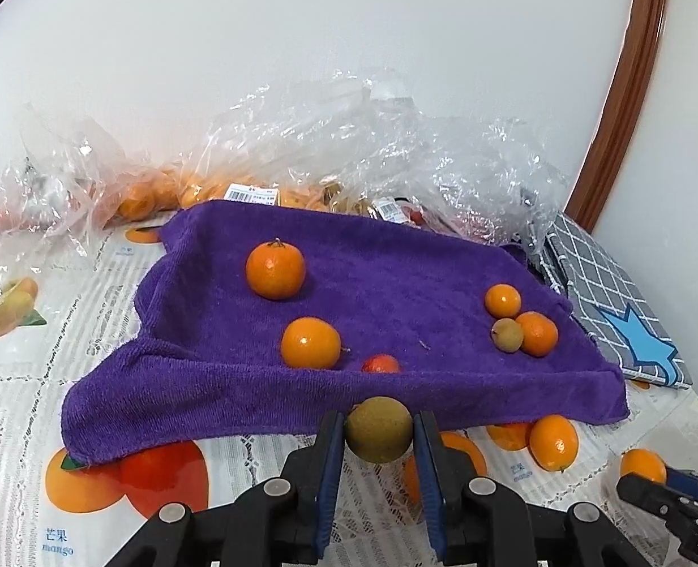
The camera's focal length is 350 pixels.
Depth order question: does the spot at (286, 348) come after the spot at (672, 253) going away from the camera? No.
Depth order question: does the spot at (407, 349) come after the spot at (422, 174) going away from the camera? No.
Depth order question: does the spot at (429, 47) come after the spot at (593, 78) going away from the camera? No.
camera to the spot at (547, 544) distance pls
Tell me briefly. It's about 53 mm away.
